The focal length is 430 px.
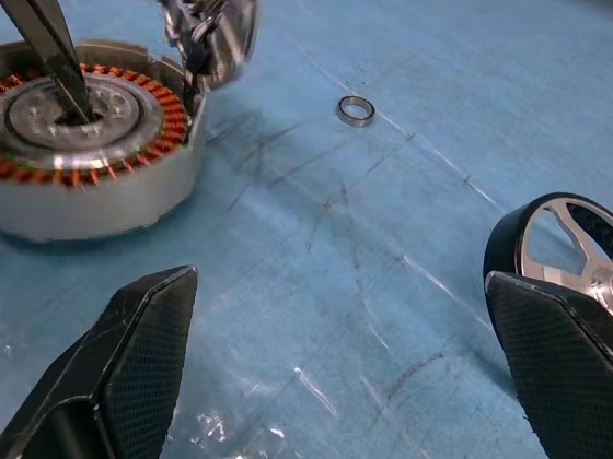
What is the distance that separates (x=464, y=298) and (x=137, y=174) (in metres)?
0.130

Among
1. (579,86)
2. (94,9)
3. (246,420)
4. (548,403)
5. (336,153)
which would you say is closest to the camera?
(548,403)

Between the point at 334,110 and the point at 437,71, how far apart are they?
88mm

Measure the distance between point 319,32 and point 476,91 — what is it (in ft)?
0.343

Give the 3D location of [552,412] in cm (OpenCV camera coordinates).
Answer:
(4.6, 3.5, 8.2)

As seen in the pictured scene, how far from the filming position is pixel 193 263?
16.0cm

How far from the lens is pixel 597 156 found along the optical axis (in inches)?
9.67

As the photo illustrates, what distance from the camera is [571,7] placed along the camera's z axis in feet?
1.225

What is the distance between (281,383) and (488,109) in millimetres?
203

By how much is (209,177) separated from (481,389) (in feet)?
0.439

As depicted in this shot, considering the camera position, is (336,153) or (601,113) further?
(601,113)

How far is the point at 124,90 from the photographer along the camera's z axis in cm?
16.4

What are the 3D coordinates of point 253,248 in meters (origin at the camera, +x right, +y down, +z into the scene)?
(-0.021, 0.008, 0.168)

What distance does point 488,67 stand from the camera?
0.942 ft

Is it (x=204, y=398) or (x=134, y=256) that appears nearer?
(x=204, y=398)

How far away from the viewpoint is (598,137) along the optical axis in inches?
10.17

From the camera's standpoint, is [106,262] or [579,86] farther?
[579,86]

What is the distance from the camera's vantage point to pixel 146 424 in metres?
0.071

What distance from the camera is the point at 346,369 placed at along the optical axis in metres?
0.146

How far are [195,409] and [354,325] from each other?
6.1 centimetres

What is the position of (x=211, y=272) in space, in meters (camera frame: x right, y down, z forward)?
(-0.035, 0.016, 0.159)

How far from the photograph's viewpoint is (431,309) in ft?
0.545

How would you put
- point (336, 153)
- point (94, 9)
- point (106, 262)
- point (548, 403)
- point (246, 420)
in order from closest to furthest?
point (548, 403) < point (246, 420) < point (106, 262) < point (336, 153) < point (94, 9)
